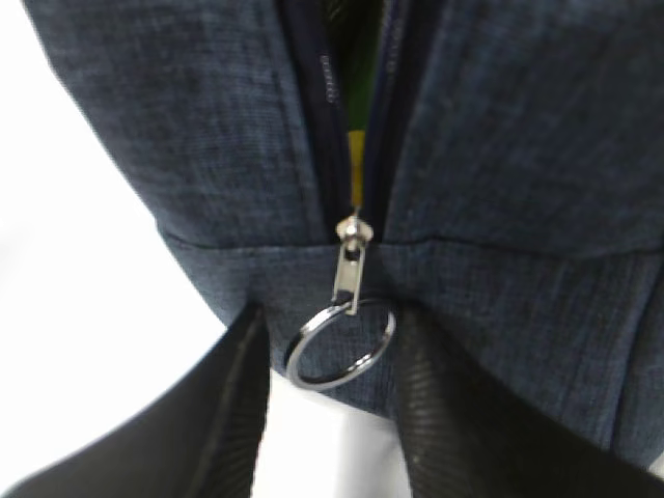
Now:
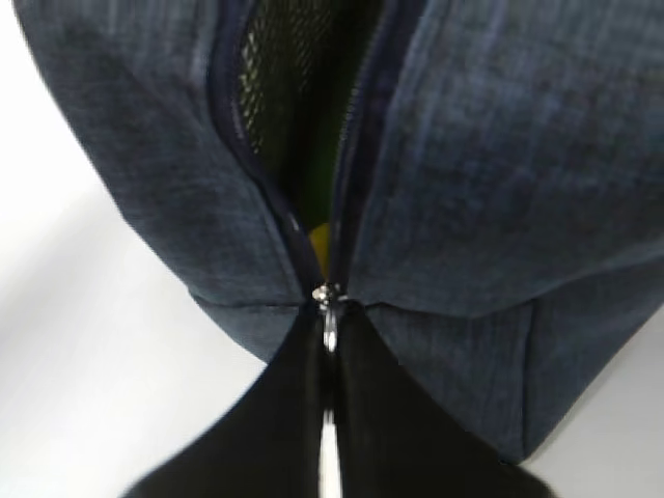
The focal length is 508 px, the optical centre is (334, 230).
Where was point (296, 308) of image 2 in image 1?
[311, 250]
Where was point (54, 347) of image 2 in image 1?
[12, 320]
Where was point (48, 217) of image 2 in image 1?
[29, 178]
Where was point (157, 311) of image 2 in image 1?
[136, 287]
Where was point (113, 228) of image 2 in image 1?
[100, 194]
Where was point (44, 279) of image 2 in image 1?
[13, 244]
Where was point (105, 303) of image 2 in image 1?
[78, 274]
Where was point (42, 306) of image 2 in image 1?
[6, 273]
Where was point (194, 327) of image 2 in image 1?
[178, 308]
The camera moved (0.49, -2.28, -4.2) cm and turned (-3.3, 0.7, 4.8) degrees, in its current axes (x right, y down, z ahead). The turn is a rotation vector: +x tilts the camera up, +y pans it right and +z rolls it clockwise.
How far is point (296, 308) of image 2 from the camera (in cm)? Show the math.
Same point in image 1: (311, 250)
Lens distortion: small
Corrected for the turn = (311, 250) rotated by (3.3, -0.7, -4.8) degrees = (305, 223)
Disparity in y = 223 - 308 = -85 px
Pixels from centre = 223 - 230 = -7 px
Depth = (focal length · move down - pixels from centre · move ahead) / disparity = (508 · (-2.28) - (-7) · (-4.2)) / (-85) = (-1158.24 - 29.4) / (-85) = -1187.64 / (-85) = 14.0 cm
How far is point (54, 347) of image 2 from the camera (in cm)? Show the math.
Same point in image 1: (12, 320)
Lens distortion: small
Corrected for the turn = (12, 320) rotated by (3.3, -0.7, -4.8) degrees = (14, 317)
Disparity in x = 14 - 54 = -40 px
Pixels from centre = 14 - 334 = -320 px
Depth = (focal length · move right - pixels from centre · move ahead) / disparity = (508 · 0.49 - (-320) · (-4.2)) / (-40) = (248.92 - 1344) / (-40) = -1095.08 / (-40) = 27.4 cm
